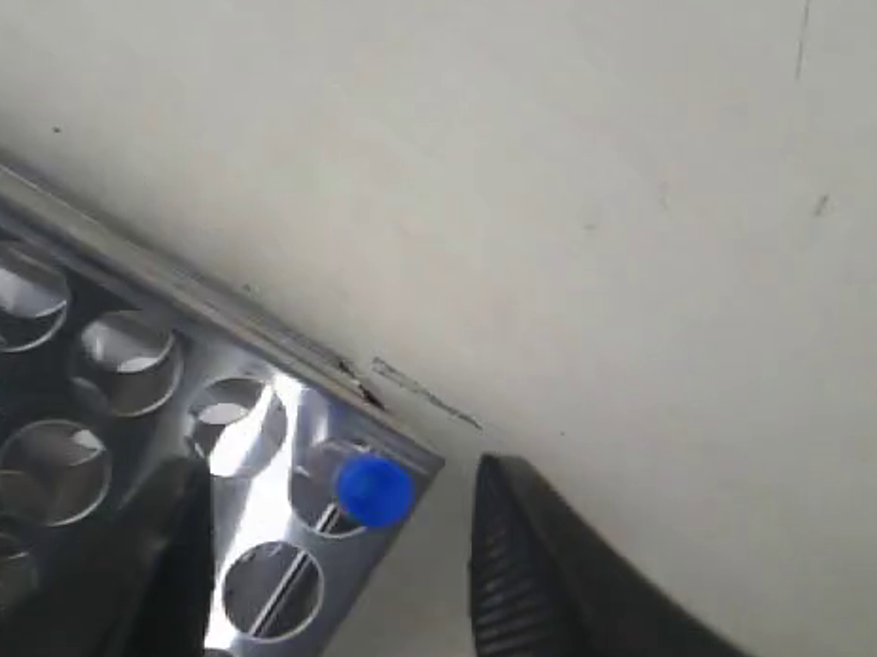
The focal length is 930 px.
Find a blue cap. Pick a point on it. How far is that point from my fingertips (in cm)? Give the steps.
Where the fingertips would meet: pixel (347, 523), depth ≈ 12.0 cm
Blue cap: pixel (374, 483), depth ≈ 16.5 cm
Forward = object depth - fingertip depth = 16.5 - 12.0 = 4.5 cm
Right of the fingertips ≈ 0.4 cm
Down from the fingertips ≈ 0.5 cm
Straight-line distance = √(forward² + right² + down²) = √(4.5² + 0.4² + 0.5²) = 4.5 cm
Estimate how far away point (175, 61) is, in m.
0.267
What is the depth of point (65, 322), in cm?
18.2
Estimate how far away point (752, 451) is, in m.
0.321
